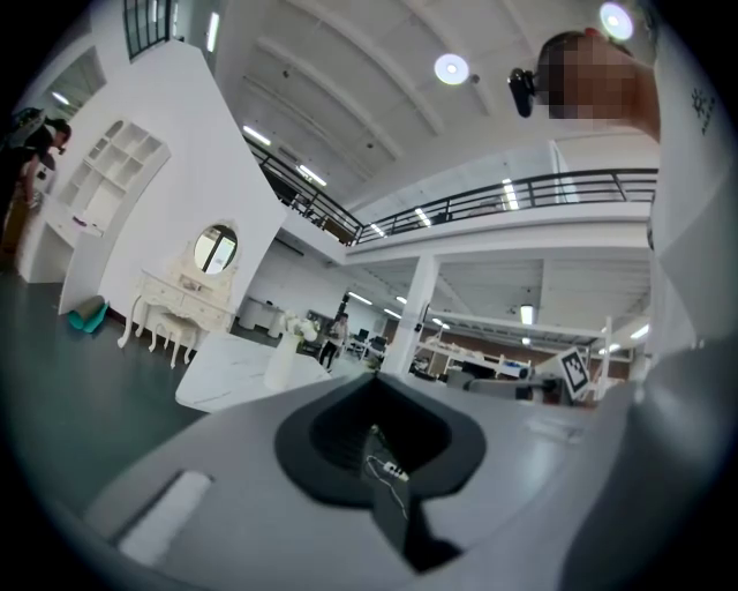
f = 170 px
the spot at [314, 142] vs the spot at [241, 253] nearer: spot at [241, 253]
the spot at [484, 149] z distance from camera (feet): 10
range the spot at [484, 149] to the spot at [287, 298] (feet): 21
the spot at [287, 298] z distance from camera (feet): 15
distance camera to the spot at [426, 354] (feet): 22
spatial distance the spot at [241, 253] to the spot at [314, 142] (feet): 19
